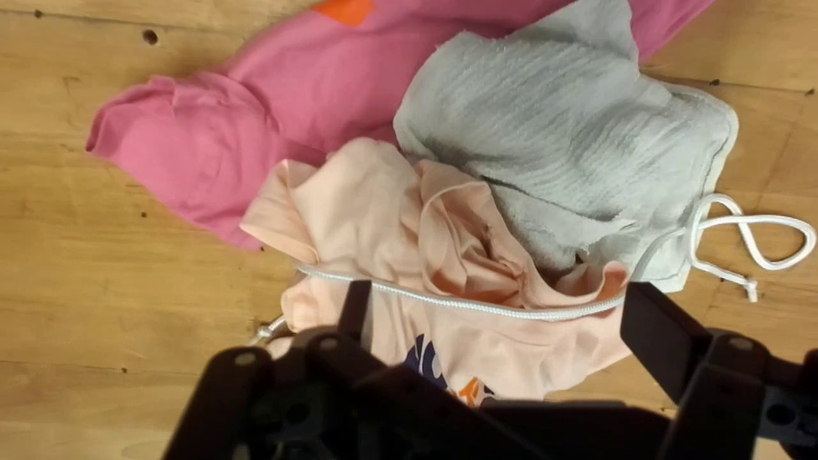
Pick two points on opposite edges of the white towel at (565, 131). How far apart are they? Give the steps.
Actual size ~ 13.5 cm
Opposite edges: (500, 208), (636, 48)
Size in the image = sqrt((636 - 500)**2 + (208 - 48)**2) = 210 px
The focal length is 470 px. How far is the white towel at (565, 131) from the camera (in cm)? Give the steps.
Depth = focal length * actual size / size in the image = 470 * 13.5 / 210 = 30.2 cm
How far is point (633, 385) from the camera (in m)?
0.447
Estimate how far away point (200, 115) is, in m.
0.323
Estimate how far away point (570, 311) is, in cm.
27.9
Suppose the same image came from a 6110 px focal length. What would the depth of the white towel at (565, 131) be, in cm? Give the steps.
Depth = focal length * actual size / size in the image = 6110 * 13.5 / 210 = 392.8 cm
